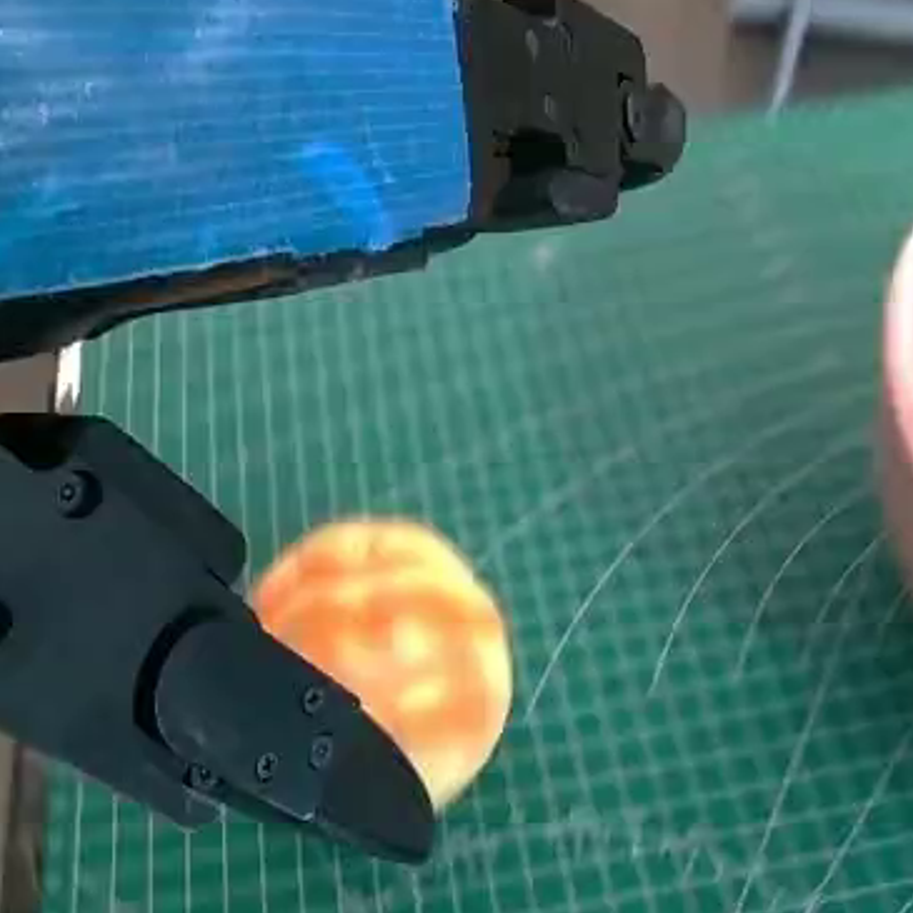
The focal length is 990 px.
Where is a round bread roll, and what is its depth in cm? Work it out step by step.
Location: (376, 601)
Endpoints: (308, 533), (498, 735)
Size in the image = sqrt((498 - 308)**2 + (735 - 533)**2) = 277 px
Actual size ~ 7.1 cm
Distance from the camera = focal length * actual size / size in the image = 990 * 7.1 / 277 = 25.4 cm
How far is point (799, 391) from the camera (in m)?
0.329
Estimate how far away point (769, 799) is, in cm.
25.7
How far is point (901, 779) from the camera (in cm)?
25.9
